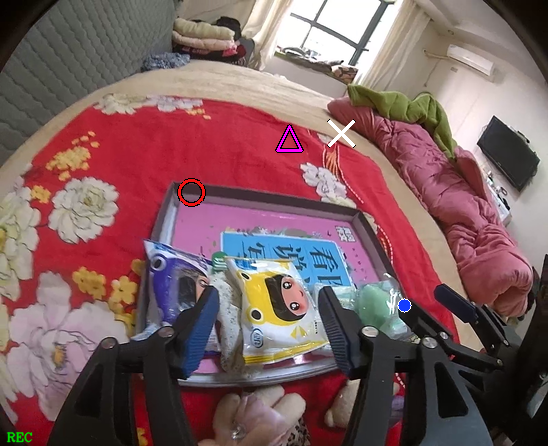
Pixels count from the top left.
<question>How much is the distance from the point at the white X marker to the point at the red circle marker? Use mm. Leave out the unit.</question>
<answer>707</answer>
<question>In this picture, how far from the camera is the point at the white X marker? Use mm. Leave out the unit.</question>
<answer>739</answer>
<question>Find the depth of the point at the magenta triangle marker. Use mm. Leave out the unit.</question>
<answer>471</answer>
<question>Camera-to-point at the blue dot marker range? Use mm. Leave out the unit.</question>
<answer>135</answer>
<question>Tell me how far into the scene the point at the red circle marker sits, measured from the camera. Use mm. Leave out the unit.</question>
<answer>258</answer>
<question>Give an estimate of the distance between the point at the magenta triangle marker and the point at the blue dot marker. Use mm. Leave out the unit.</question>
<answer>445</answer>
